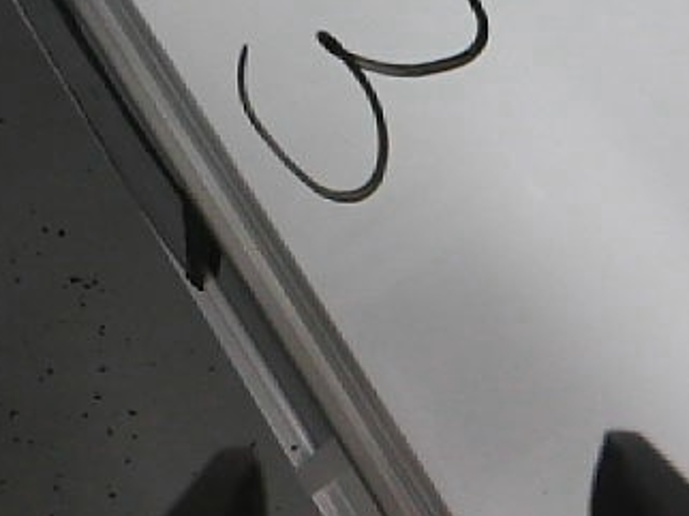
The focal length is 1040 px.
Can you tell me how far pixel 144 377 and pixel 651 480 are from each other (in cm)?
109.3

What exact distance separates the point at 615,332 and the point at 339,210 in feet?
0.301

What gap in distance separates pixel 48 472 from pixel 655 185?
98.0 cm

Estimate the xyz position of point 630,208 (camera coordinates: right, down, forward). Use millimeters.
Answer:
(71, -12, 255)

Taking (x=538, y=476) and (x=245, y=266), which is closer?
(x=538, y=476)

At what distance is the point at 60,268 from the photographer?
3.881 ft

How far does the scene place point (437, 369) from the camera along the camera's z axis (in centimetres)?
30.5

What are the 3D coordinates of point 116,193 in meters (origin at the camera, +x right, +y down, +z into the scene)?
(-0.255, -0.073, 1.210)

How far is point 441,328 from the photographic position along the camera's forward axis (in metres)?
0.300

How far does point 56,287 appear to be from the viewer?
3.861 feet

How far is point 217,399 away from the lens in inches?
45.76

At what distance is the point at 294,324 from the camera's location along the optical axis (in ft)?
1.078

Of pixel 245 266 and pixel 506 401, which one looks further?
pixel 245 266

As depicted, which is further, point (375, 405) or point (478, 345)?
point (375, 405)

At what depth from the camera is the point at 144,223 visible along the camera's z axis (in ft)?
3.958

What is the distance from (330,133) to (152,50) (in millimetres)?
73

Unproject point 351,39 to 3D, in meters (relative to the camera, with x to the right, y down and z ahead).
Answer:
(0.002, -0.062, 0.297)

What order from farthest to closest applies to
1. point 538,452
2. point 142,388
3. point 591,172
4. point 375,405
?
1. point 142,388
2. point 375,405
3. point 538,452
4. point 591,172

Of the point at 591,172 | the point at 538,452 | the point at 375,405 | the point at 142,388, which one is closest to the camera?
the point at 591,172

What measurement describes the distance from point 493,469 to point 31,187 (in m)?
0.993

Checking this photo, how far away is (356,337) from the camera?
32.1cm

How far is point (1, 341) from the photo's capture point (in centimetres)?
115.6

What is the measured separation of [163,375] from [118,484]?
0.120 m
